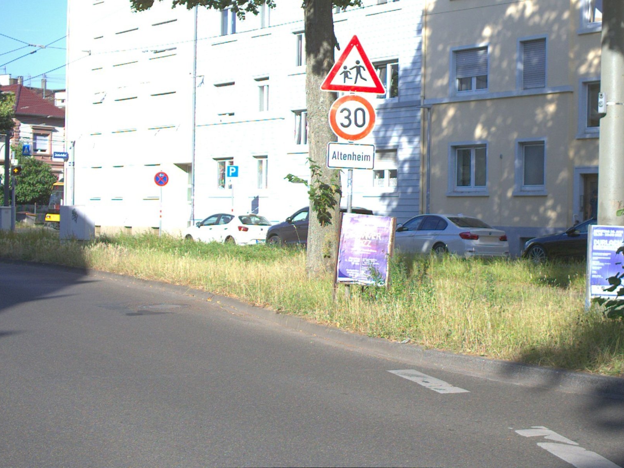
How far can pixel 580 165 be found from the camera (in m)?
37.3

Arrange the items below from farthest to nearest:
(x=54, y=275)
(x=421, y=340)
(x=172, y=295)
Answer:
(x=54, y=275) > (x=172, y=295) > (x=421, y=340)

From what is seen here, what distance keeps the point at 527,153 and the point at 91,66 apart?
100 feet

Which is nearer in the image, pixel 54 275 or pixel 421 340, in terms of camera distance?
pixel 421 340

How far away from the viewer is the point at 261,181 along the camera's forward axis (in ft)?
167

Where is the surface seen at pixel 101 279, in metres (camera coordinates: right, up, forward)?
(-4.00, -0.85, 25.47)

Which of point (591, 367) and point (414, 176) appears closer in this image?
point (591, 367)

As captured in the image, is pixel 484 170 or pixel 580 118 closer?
pixel 580 118

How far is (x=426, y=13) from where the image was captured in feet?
140

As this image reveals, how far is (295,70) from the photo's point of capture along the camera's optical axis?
1937 inches

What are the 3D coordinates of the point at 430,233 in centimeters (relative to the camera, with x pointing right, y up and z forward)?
(317, 1, 3565)

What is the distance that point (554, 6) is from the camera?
1499 inches

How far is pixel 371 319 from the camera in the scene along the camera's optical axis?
14.5 m

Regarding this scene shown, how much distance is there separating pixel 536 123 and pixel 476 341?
88.9 feet

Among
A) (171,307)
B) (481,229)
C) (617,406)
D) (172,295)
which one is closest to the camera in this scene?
(617,406)

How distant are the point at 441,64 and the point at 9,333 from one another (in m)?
28.9

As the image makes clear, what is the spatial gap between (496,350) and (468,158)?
97.9ft

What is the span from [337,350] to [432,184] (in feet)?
96.2

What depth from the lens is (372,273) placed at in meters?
14.1

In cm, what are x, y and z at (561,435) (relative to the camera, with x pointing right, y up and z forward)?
(160, -129, 857)

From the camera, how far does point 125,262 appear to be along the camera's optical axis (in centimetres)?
2652

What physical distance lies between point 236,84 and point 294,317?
3728 centimetres

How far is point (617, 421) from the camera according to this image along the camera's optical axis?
8.99 meters
